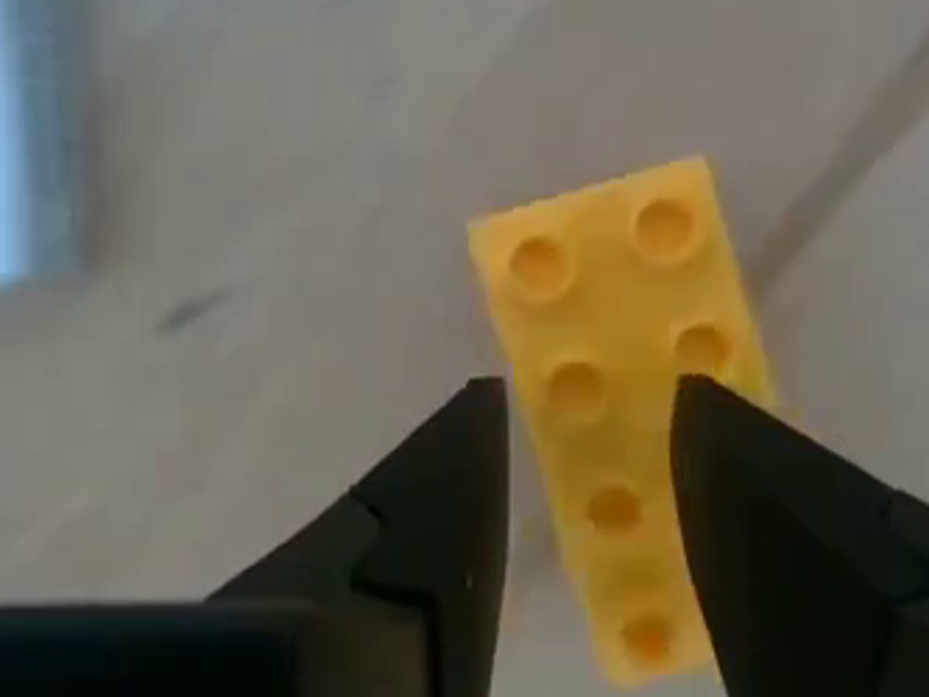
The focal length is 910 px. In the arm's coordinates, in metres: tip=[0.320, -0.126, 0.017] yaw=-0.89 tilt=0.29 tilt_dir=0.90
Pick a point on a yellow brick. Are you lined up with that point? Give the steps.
Yellow brick: at (617, 408)
Going straight down, the gripper lands at: (580, 396)
Offset right in the picture ≈ 0.004 m
Offset up in the picture ≈ -0.002 m
Picture right, in the arm's axes = (cos(yaw), sin(yaw)) = (cos(-0.89), sin(-0.89)) = (0.629, -0.777)
Picture up, in the arm's axes = (-sin(yaw), cos(yaw)) = (0.777, 0.629)
Move = offset right × picture right + offset up × picture up = 0.004 × (0.629, -0.777) + (-0.002) × (0.777, 0.629) = (0.001, -0.004) m
Target = tip + move = (0.320, -0.126) + (0.001, -0.004) = (0.321, -0.130) m
Distance to move = √(0.001² + (-0.004)²) = 0.004 m
Lined up (within 0.02 m)? 0.004 < 0.02, so yes
